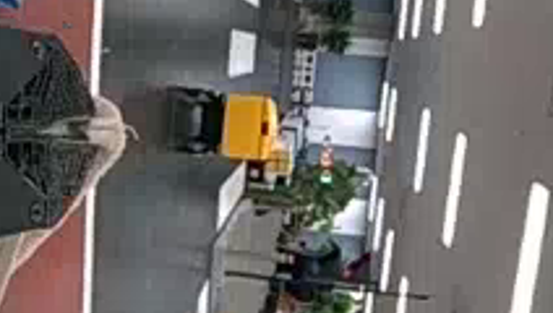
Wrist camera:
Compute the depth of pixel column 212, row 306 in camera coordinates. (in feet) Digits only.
22.1
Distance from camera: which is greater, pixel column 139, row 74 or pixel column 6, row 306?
pixel column 139, row 74
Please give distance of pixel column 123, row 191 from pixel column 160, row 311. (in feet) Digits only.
5.0
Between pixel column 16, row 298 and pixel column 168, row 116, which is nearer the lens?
pixel column 16, row 298
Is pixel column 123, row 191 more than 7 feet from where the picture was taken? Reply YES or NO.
YES
